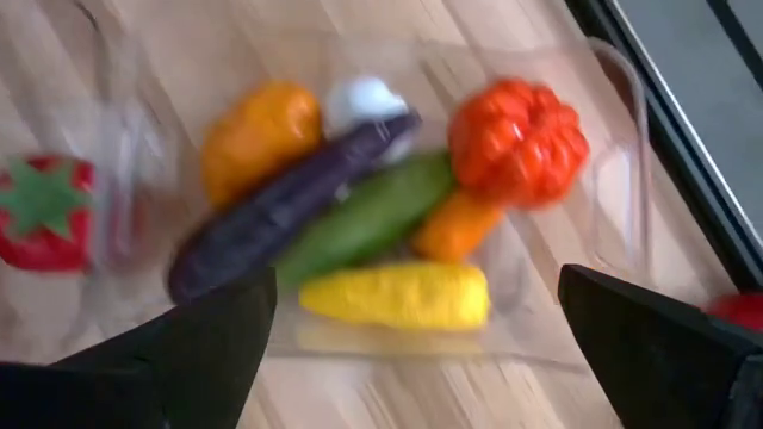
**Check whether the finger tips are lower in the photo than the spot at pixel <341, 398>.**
no

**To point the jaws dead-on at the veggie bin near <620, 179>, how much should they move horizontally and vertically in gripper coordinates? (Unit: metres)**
0.178m right, 0.026m down

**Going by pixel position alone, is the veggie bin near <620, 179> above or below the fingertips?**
above

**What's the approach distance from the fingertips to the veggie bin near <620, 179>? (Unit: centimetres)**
~20.9cm

